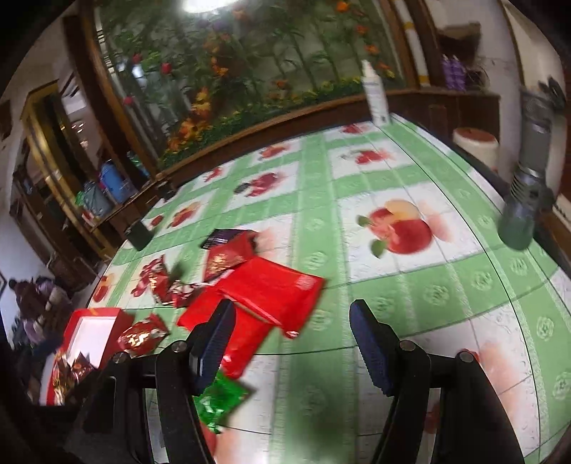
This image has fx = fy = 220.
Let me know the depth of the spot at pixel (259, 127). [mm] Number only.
1094
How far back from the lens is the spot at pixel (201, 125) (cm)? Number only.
112.5
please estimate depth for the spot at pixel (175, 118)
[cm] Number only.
109.4
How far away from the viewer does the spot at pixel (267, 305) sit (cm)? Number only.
18.0
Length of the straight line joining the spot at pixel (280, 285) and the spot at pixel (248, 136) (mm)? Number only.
1167
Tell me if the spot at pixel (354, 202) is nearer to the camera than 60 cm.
yes
